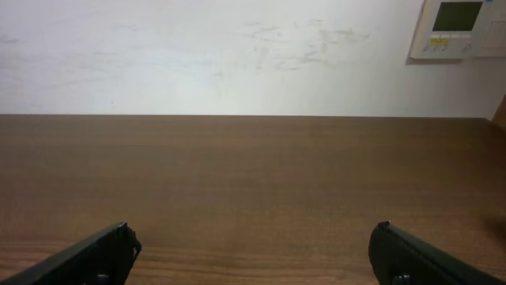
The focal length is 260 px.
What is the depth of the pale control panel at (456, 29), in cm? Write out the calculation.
True span ≈ 13.9 cm
Endpoints: (417, 29), (485, 29)
Apparent span = 485 − 417 = 68 px
Depth = focal length × true span ÷ apparent span = 260 × 13.9 ÷ 68 = 53.1 cm
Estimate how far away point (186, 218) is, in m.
0.332
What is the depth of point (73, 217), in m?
0.333
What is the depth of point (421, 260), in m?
0.068
